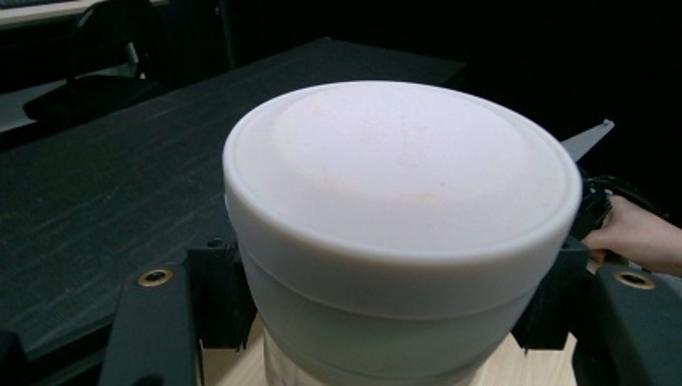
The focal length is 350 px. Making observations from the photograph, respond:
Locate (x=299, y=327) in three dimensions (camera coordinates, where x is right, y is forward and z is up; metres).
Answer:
(-0.007, 0.063, -0.024)

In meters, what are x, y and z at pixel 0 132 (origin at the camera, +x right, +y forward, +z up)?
(-1.558, 1.589, 0.278)

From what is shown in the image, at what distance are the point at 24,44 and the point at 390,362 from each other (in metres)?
2.21

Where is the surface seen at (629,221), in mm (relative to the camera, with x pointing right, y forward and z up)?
(296, 356, -29)

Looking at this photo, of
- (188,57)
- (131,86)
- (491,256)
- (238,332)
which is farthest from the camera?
(188,57)

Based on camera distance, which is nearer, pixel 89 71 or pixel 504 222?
pixel 504 222

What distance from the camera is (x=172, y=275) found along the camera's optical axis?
7.1 cm

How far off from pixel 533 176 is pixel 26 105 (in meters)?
2.03

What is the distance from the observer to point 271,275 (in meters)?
0.06

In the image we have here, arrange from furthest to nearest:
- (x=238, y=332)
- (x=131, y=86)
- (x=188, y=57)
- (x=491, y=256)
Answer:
(x=188, y=57) > (x=131, y=86) > (x=238, y=332) > (x=491, y=256)

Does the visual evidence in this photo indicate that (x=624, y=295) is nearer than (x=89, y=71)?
Yes

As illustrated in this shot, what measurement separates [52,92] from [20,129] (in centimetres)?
31.7

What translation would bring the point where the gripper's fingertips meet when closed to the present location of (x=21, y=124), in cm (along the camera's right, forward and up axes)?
(-148.8, 149.0, 32.5)

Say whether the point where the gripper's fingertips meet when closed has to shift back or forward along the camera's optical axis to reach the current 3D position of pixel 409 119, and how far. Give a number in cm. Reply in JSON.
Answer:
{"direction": "back", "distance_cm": 3.9}

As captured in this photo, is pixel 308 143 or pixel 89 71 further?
pixel 89 71

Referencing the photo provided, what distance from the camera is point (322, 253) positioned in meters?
0.05

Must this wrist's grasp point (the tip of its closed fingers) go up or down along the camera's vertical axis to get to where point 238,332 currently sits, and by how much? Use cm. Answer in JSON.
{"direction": "down", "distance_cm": 2.4}

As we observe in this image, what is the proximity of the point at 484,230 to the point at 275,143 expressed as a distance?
40 millimetres

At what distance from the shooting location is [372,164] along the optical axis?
2.48 inches

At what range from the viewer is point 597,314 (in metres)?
0.07

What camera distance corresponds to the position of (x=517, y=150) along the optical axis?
0.07 metres

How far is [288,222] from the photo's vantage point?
5.2 centimetres

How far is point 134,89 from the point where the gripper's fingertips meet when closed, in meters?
1.74

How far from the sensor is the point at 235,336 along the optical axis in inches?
3.16

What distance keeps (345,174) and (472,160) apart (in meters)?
0.02

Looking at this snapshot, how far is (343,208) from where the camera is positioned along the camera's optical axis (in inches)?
2.16

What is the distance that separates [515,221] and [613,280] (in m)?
0.03
